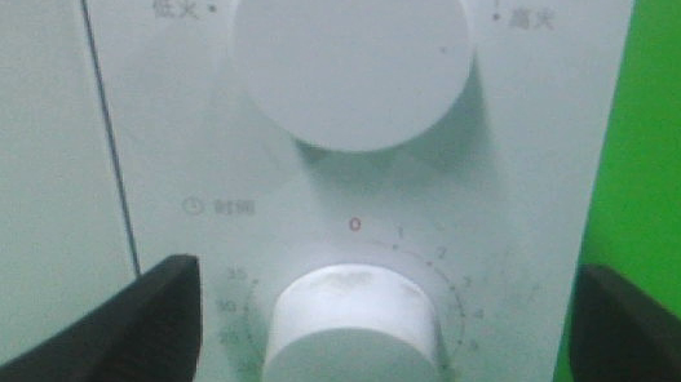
How do I reposition the tool tip sideways and up or down so it's aimed at the timer knob at 353,349 (centimeters)? Tell me briefly. Roughly 0.8cm left and 1.0cm down.
